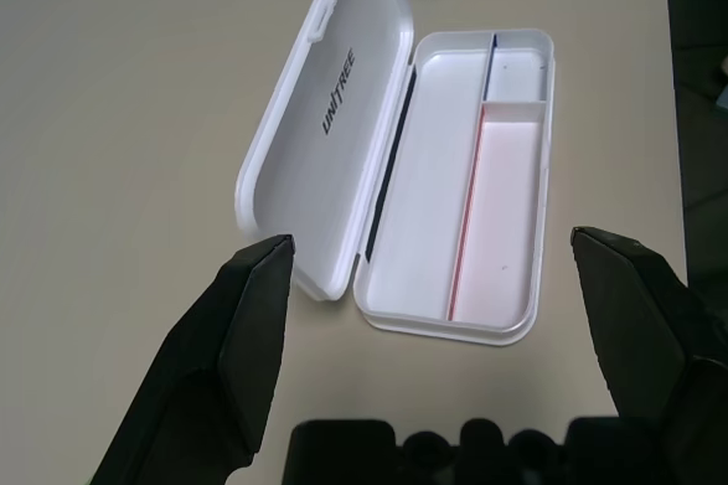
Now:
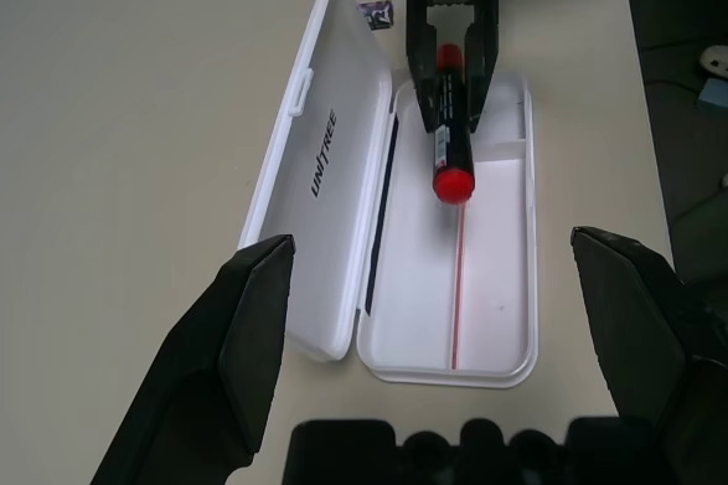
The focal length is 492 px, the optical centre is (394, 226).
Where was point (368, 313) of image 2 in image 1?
[368, 260]
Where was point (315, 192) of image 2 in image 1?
[326, 129]
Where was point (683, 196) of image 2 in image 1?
[689, 200]
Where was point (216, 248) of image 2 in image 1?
[218, 185]
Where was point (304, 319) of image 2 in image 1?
[303, 252]
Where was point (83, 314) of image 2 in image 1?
[77, 238]
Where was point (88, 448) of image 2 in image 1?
[72, 368]
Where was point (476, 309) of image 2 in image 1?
[479, 265]
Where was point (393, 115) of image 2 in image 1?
[412, 68]
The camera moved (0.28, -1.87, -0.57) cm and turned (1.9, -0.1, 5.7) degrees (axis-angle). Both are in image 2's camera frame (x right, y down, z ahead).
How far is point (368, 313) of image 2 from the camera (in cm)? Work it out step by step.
Match in image 1: (368, 260)
Lens distortion: small
Without the rotation = (368, 260) rotated by (-1.9, 0.1, -5.7) degrees = (373, 279)
Shift in y = 279 - 313 = -34 px
Pixels from centre = 279 - 226 = 53 px
Depth = (focal length * move down - pixels from centre * move ahead) / shift = (492 * (-1.87) - 53 * (-0.57)) / (-34) = (-920.04 - (-30.21)) / (-34) = -889.83 / (-34) = 26.2 cm
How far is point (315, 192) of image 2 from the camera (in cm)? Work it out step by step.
Match in image 1: (326, 129)
Lens distortion: small
Without the rotation = (326, 129) rotated by (-1.9, 0.1, -5.7) degrees = (319, 153)
Shift in y = 153 - 192 = -39 px
Pixels from centre = 153 - 226 = -73 px
Depth = (focal length * move down - pixels from centre * move ahead) / shift = (492 * (-1.87) - (-73) * (-0.57)) / (-39) = (-920.04 - 41.61) / (-39) = -961.65 / (-39) = 24.7 cm
